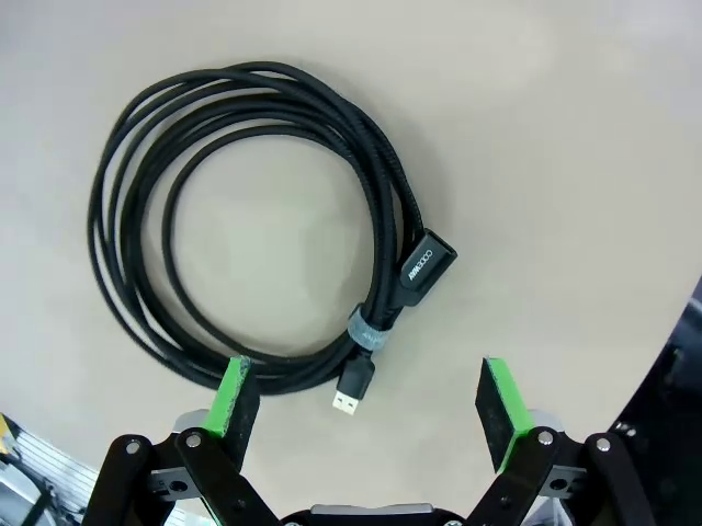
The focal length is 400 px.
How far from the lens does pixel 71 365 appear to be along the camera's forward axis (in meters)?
0.217

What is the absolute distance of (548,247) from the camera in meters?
0.175

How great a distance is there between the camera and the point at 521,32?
14.1cm

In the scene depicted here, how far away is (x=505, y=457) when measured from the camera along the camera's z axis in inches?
3.94

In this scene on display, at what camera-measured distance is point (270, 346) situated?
200 mm

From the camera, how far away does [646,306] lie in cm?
18.4

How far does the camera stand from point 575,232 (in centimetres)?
17.2

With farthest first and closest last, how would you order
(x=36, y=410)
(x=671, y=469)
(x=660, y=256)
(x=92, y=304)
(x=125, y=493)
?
(x=671, y=469) > (x=36, y=410) > (x=92, y=304) > (x=660, y=256) > (x=125, y=493)

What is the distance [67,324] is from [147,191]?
117mm

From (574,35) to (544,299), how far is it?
13.0cm

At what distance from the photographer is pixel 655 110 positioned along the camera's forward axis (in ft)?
0.479

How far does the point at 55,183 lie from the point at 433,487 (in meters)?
0.299

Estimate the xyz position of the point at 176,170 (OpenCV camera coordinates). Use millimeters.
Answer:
(-83, -48, 170)

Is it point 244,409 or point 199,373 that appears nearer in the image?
point 244,409

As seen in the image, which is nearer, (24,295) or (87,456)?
(24,295)

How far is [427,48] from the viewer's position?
0.482 ft

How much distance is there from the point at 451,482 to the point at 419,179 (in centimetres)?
19.6

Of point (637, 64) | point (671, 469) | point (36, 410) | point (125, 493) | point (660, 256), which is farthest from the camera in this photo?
point (671, 469)

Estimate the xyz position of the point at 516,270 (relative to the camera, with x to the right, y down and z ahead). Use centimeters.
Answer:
(7.7, -0.2, 18.0)

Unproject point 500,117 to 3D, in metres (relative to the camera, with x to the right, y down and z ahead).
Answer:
(0.063, -0.067, 0.156)

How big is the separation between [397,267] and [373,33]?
10.1 cm

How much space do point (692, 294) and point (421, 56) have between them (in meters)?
0.208

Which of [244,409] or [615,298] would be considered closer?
[244,409]
